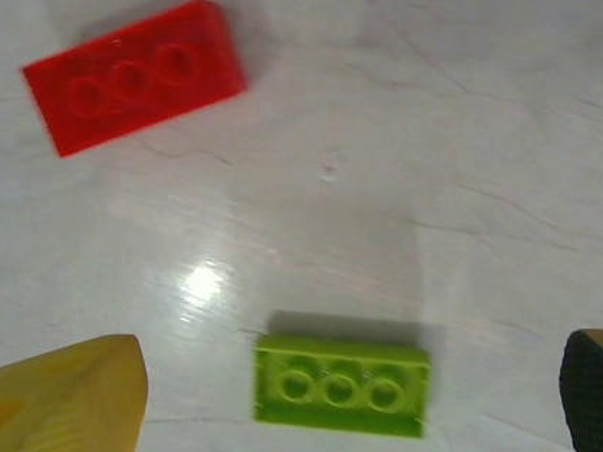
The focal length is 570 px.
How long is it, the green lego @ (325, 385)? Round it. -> Measured along its longest side, the green lego @ (325, 385) is about 6 centimeters.
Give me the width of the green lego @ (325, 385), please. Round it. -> The span of the green lego @ (325, 385) from edge to edge is 3 centimeters.
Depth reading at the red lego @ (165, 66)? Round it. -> Measured from the camera, the red lego @ (165, 66) is 18 centimeters away.
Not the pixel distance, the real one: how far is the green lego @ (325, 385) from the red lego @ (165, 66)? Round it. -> The real-world distance between the green lego @ (325, 385) and the red lego @ (165, 66) is approximately 12 centimeters.
